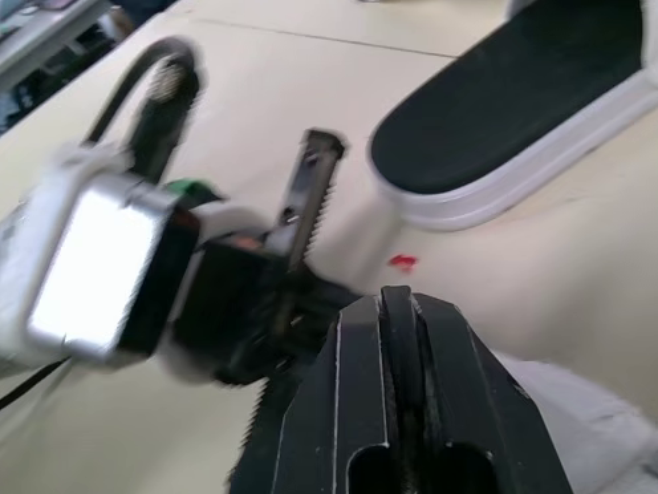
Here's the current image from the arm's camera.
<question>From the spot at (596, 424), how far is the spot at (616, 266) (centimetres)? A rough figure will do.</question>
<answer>approx 7 centimetres</answer>
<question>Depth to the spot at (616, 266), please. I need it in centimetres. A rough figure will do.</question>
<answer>17 centimetres.</answer>
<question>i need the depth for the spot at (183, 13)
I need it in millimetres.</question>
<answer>The depth is 603 millimetres.</answer>
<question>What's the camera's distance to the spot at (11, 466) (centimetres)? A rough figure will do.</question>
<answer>Close to 25 centimetres.</answer>
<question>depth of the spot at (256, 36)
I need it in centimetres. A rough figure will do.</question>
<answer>The depth is 45 centimetres.</answer>
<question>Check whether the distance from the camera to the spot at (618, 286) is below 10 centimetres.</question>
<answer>no</answer>
